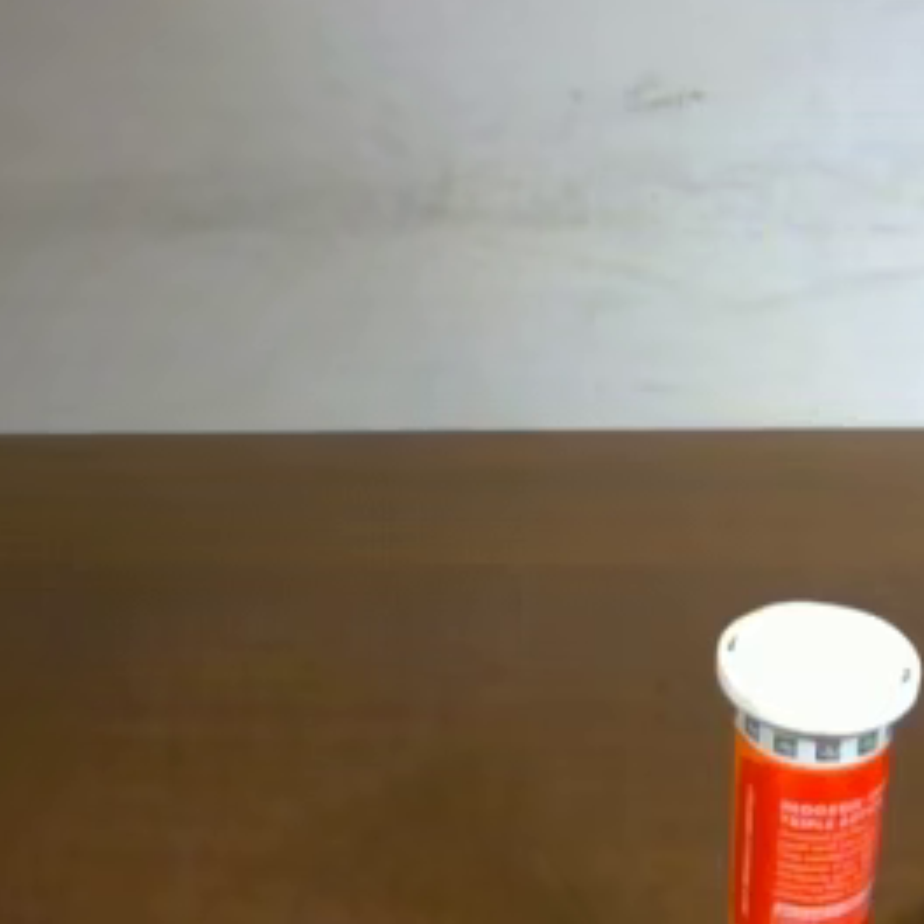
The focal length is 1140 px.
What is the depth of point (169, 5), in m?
0.554
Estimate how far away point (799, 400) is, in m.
0.610
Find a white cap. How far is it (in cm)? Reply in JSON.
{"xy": [813, 663], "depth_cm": 18.8}
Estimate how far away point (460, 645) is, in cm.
45.8
